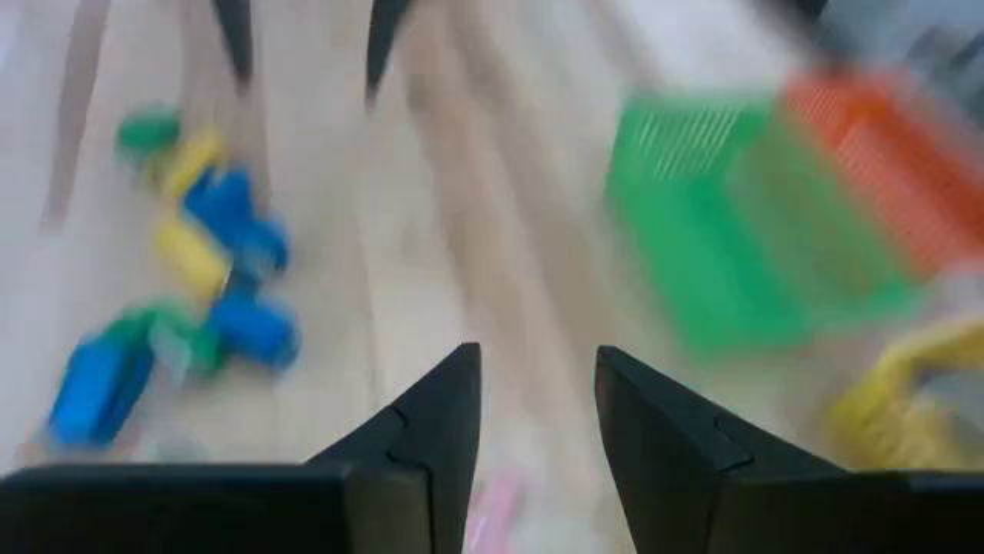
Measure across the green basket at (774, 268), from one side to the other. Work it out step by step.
Physical span ≈ 12.0 cm
Edges: (644, 268), (830, 173)
Apparent span = √((830 − 644)² + (268 − 173)²) = 209 px
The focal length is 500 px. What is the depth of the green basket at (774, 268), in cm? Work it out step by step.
Depth = focal length × physical span ÷ apparent span = 500 × 12.0 ÷ 209 = 28.7 cm
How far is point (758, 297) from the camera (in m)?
0.301
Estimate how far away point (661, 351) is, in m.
0.268
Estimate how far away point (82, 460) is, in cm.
18.9
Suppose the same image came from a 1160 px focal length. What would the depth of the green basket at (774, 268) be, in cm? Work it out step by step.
Depth = focal length × physical span ÷ apparent span = 1160 × 12.0 ÷ 209 = 66.6 cm
